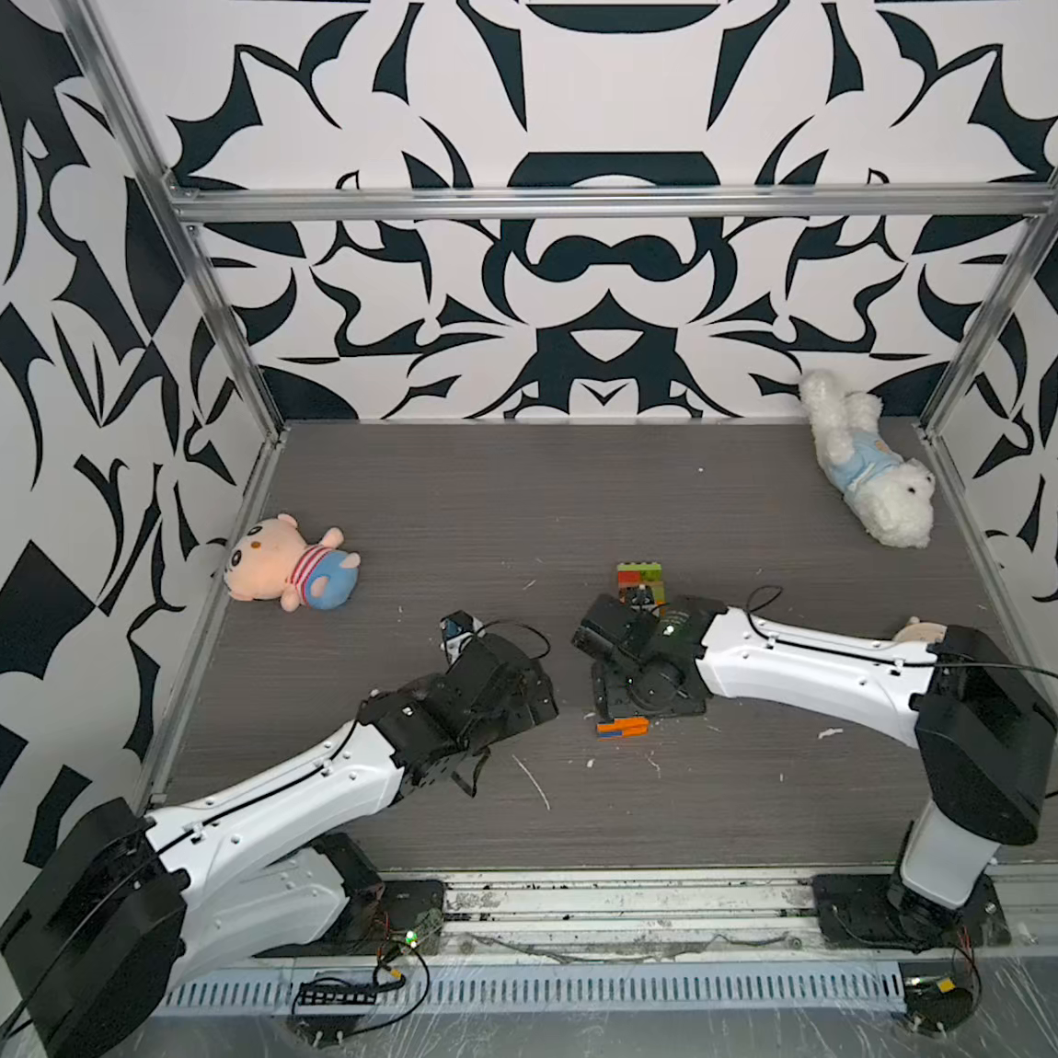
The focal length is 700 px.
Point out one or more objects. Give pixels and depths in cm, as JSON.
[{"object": "white plush dog blue shirt", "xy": [891, 491], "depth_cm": 102.0}, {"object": "white slotted cable duct", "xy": [404, 990], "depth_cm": 70.8}, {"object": "pink plush pig toy", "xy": [268, 557], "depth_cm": 94.9}]
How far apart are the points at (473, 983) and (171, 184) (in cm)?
102.9
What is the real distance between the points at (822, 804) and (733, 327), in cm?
70.1
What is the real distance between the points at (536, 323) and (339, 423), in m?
0.414
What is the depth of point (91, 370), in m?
0.819
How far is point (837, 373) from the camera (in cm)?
118.1
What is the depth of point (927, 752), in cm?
45.6
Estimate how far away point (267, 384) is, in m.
1.204
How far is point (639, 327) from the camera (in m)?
1.143
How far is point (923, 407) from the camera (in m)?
1.266
